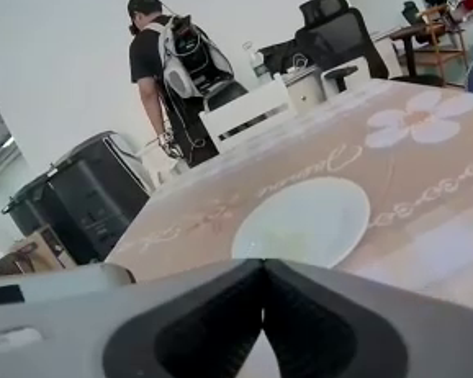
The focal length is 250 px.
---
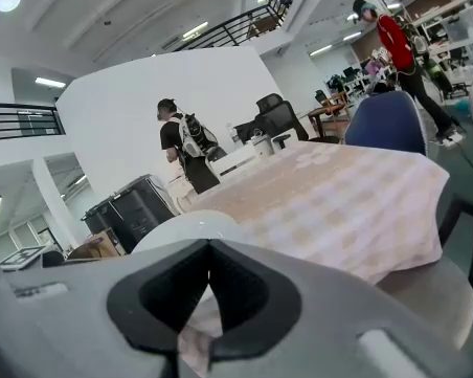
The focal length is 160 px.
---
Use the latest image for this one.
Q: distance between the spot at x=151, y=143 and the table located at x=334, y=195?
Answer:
around 241.2 cm
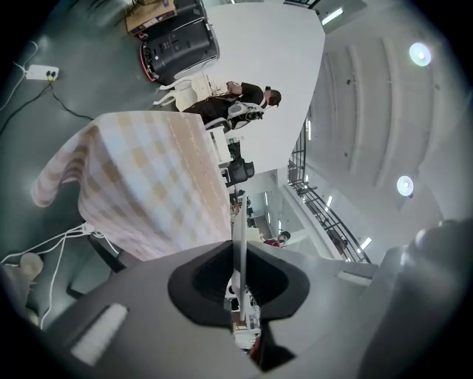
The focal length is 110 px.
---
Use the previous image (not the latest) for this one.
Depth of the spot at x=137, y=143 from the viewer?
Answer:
around 208.2 cm
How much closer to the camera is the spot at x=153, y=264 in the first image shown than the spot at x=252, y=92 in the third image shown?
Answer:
58.5 cm
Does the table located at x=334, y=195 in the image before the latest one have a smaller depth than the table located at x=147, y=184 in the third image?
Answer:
no
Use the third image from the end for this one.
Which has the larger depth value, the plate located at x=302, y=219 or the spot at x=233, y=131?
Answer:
the spot at x=233, y=131
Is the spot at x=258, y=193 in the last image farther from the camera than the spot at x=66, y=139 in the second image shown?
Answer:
yes
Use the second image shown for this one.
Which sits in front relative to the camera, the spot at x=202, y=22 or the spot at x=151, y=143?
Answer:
the spot at x=151, y=143
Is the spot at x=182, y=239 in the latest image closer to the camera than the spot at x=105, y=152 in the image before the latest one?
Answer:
yes
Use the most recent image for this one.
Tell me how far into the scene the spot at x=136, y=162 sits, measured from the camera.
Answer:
around 13.3 cm
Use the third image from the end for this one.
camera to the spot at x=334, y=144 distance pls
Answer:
around 36.5 cm
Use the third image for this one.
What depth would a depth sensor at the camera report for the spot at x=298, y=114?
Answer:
around 184.7 cm
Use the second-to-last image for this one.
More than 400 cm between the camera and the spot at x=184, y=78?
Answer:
no
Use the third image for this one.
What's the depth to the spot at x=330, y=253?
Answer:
around 204.0 cm
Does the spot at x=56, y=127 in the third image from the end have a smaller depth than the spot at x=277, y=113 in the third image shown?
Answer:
no
